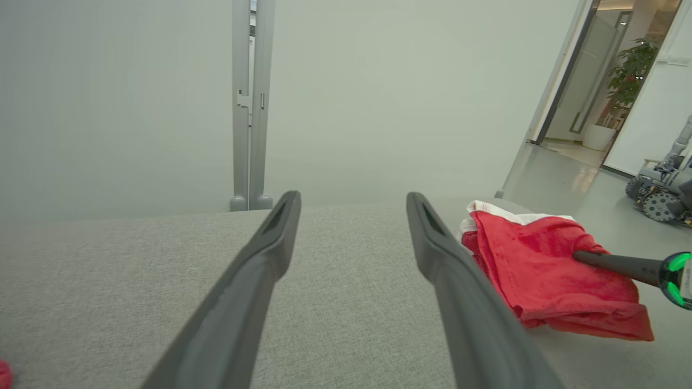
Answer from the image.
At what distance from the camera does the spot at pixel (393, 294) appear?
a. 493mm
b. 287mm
b
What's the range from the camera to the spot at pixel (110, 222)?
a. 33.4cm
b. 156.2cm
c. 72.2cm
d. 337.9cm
a
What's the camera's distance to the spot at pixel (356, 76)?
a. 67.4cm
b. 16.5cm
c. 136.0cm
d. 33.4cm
a
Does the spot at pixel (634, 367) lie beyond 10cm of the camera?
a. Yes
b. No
a
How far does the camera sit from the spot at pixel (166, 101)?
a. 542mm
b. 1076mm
a
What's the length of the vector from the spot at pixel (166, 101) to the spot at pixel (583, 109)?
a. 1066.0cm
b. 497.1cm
b
